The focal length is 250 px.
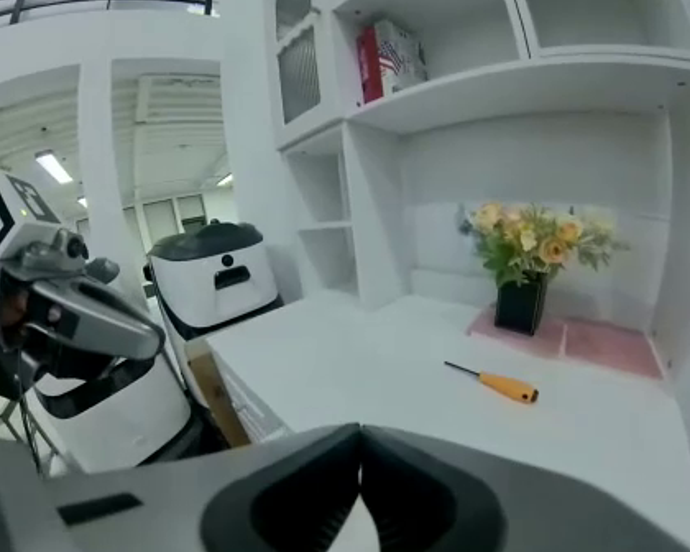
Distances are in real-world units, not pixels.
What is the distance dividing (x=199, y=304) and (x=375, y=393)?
0.906m

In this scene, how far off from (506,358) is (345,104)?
675mm

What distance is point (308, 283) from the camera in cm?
87.8

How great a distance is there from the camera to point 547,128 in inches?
17.32

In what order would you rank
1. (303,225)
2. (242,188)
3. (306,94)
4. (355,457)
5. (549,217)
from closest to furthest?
1. (355,457)
2. (549,217)
3. (306,94)
4. (303,225)
5. (242,188)

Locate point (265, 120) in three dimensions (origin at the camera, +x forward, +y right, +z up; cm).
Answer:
(120.6, -42.3, 82.3)

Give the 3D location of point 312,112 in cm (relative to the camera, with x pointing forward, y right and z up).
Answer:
(61.2, -8.9, 43.5)

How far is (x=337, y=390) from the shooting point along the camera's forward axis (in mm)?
394

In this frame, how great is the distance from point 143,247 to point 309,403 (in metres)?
5.699

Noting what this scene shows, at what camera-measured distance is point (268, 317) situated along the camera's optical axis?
75.4cm

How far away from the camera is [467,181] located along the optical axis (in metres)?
0.622

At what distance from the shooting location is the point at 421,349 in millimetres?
479

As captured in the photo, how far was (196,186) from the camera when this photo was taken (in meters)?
4.711

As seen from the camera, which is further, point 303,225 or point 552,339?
point 303,225

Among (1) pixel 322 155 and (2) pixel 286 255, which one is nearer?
(1) pixel 322 155

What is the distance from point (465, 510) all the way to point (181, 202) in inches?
233.44

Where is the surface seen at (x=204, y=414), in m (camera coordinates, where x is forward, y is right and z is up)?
(1.070, -0.734, -0.688)

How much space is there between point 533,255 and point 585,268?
0.945ft

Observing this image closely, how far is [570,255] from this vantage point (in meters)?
0.277

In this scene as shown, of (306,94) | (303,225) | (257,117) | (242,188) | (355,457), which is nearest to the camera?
(355,457)

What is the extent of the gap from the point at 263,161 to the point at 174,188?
14.506ft

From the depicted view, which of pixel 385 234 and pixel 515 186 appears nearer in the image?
pixel 515 186

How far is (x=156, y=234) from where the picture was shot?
4443 mm
